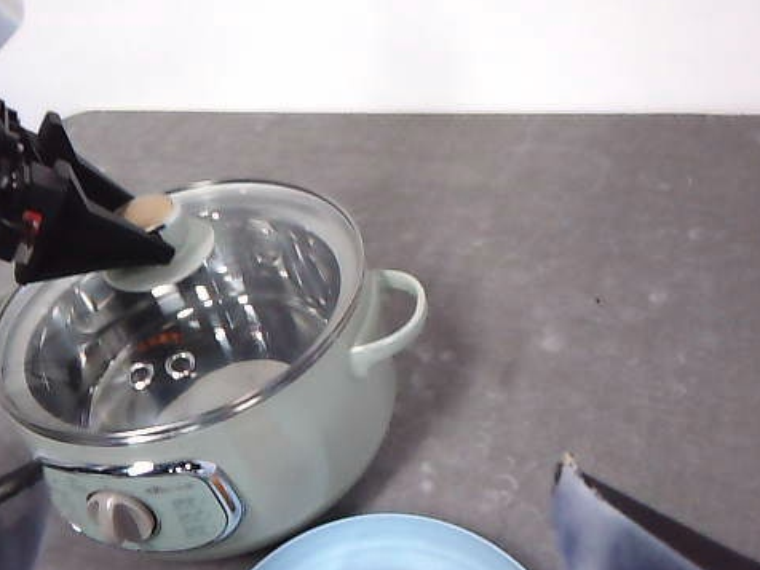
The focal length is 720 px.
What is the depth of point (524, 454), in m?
0.47
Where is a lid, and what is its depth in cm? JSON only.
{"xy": [104, 360], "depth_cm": 51.3}
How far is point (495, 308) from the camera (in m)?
0.57
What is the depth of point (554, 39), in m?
0.71
